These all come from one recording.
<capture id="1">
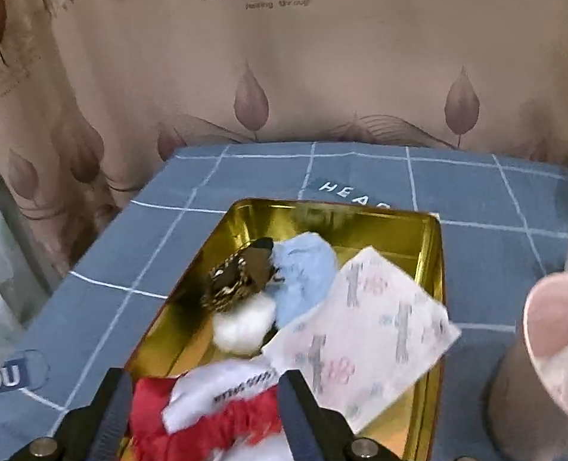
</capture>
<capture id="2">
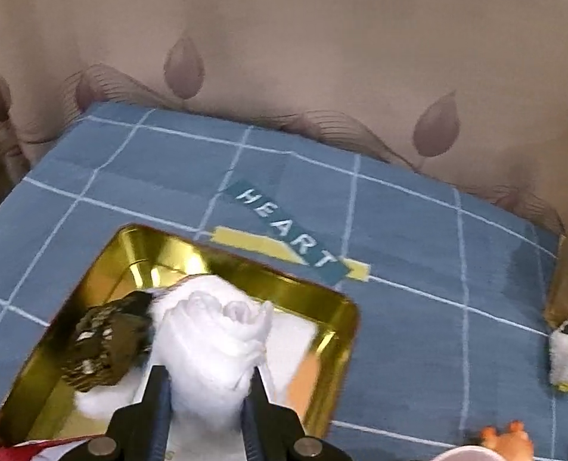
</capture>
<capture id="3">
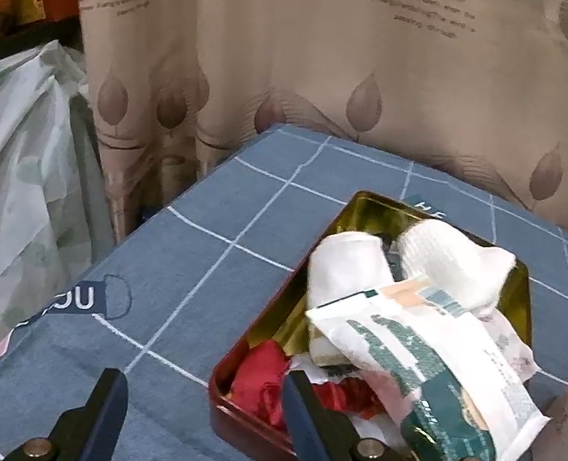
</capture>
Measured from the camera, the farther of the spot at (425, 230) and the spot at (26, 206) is the spot at (26, 206).
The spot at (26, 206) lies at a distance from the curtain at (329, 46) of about 21 inches.
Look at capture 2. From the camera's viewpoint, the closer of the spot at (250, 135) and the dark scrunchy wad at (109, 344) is the dark scrunchy wad at (109, 344).
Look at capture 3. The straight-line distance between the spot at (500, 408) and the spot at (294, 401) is 5 inches.
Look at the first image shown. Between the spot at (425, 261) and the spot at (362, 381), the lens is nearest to the spot at (362, 381).
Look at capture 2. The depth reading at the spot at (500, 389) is 10 inches.
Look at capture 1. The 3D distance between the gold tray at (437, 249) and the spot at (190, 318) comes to 7 inches.
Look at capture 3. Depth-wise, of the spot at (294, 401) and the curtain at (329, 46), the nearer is the spot at (294, 401).
